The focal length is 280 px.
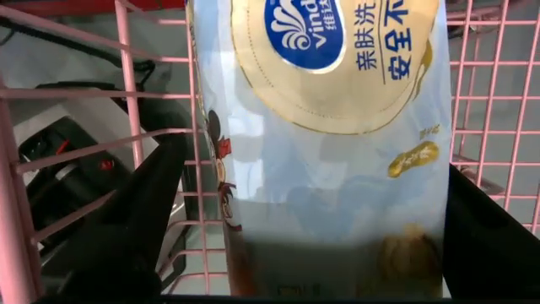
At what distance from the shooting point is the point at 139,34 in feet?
2.345

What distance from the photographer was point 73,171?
61.5 centimetres

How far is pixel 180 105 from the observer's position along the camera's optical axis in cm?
74.1

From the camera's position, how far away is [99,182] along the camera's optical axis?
1.995 ft

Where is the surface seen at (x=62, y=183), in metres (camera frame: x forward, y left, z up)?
(0.620, 0.455, -0.064)

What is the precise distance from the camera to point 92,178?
609 mm

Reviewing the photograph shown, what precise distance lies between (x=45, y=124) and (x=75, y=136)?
0.064 m

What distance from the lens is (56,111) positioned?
1.887 feet

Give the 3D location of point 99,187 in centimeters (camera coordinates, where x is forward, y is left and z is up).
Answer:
(61.3, 36.9, -7.3)

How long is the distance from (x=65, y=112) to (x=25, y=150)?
0.157 meters

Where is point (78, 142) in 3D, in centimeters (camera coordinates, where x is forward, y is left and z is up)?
(59.8, 40.5, 2.7)

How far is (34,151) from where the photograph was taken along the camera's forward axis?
0.620m

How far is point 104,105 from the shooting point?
554 mm

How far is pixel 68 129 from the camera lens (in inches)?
23.20
